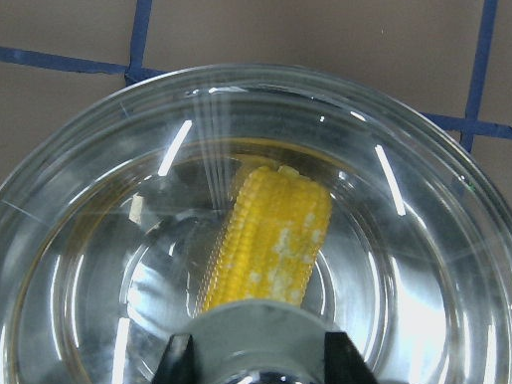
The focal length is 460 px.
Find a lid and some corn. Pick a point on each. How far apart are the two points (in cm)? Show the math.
Lid: pixel (52, 252), depth ≈ 20.5 cm
Corn: pixel (269, 241), depth ≈ 23.4 cm
Difference in the image plane ≈ 9.9 cm
Depth difference = 23.4 - 20.5 = 2.9 cm
Total distance = √(difference in the image plane² + depth difference²) = √(9.9² + 2.9²) = 10.3 cm
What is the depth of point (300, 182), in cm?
23.7
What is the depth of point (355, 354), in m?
0.137
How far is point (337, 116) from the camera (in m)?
0.195
